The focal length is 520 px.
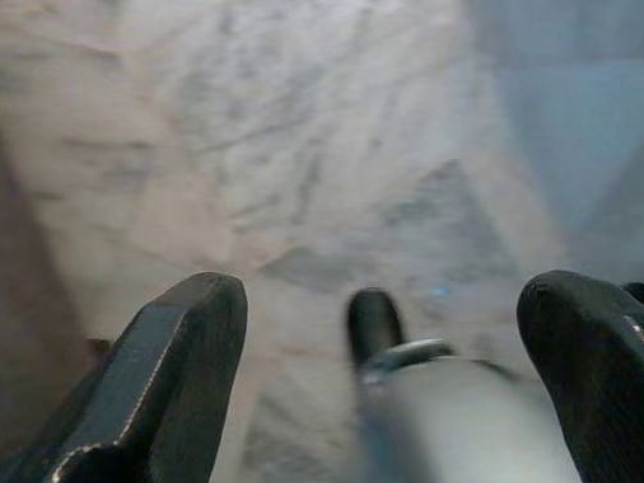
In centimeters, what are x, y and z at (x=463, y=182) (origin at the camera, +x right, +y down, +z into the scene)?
(17.6, -7.3, 63.6)

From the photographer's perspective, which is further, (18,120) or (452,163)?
(18,120)

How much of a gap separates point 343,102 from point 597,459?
2.008 feet

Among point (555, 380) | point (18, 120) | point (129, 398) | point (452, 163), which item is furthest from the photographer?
point (18, 120)

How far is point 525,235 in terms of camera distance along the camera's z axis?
62.9cm

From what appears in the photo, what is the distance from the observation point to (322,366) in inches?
25.46

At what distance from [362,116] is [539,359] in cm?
58.0

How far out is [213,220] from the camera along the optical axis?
2.171 feet

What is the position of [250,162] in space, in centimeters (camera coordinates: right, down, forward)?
(-8.9, -9.9, 65.8)

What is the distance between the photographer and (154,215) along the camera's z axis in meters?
0.670

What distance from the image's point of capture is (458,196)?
636 millimetres

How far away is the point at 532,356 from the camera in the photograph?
3.88 inches

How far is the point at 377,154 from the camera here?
2.118 ft

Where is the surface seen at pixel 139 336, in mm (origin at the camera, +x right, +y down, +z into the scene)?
(-25, 13, 71)

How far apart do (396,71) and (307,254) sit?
253mm

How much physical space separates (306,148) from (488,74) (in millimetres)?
242

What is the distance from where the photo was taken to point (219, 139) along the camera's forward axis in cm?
66.1

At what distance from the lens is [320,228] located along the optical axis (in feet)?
2.134

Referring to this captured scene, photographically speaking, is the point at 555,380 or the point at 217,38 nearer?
the point at 555,380

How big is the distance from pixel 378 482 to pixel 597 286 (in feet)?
2.060

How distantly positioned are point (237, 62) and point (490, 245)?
1.276ft

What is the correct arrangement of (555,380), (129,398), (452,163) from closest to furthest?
(129,398) < (555,380) < (452,163)
